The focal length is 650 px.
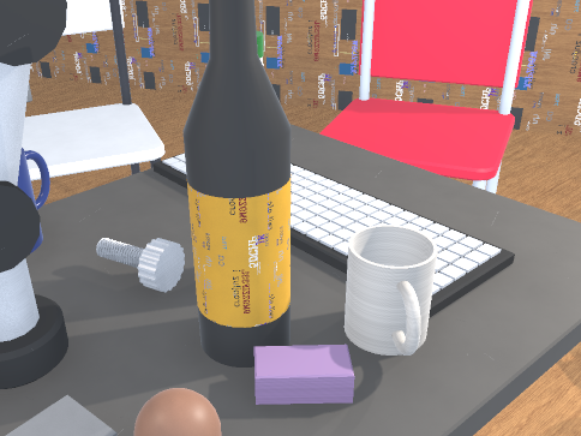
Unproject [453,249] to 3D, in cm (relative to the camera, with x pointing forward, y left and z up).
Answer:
(64.0, -15.5, -3.0)

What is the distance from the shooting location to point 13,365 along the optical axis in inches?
18.51

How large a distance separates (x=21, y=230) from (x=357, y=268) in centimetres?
25.2

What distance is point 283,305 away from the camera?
50.4cm

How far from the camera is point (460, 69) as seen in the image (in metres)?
1.785

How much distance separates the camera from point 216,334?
501 millimetres

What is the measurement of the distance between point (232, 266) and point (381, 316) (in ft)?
0.419

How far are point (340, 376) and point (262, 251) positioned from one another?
105mm

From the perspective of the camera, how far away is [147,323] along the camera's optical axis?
558 mm

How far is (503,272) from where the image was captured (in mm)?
637

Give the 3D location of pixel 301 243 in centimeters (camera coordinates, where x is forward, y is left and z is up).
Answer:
(66.3, -1.1, -2.6)

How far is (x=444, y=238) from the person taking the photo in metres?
0.659

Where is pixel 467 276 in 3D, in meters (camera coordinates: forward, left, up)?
(0.603, -0.159, -0.054)

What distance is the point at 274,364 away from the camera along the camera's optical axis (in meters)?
0.472

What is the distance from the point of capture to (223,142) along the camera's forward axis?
0.422 m
